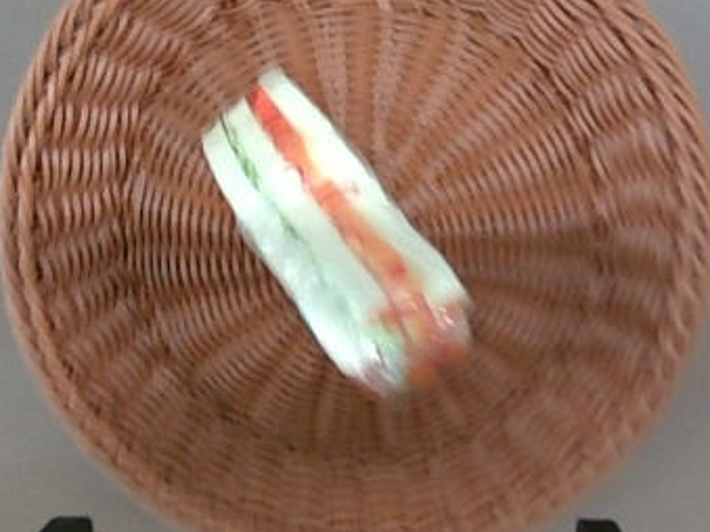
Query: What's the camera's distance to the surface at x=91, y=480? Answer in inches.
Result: 16.6in
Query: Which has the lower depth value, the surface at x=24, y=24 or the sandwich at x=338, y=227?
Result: the sandwich at x=338, y=227
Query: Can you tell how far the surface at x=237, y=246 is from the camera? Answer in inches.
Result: 14.5in
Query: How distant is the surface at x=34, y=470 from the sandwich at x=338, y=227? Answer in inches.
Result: 9.4in
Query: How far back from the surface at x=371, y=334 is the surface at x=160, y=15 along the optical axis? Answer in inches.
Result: 3.2in
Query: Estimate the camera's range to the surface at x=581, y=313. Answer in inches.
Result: 14.6in
